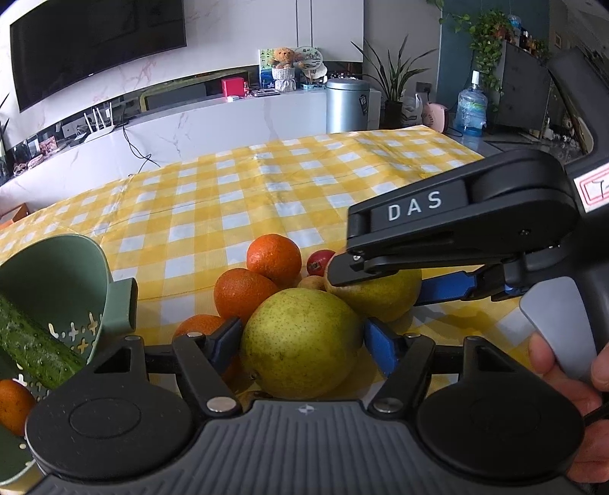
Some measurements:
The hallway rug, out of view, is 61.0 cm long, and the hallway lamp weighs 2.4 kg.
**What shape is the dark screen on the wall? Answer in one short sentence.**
The dark screen is rectangular.

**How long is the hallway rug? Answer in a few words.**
61.0 cm

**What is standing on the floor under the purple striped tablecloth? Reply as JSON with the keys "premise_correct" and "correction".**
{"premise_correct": false, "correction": "The tablecloth is yellow and white checked, not purple striped, and the floor under it can't be seen."}

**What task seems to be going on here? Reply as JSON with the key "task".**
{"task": "using a gripper to pick up fruit from a table"}

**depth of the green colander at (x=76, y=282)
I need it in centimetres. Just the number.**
17.6

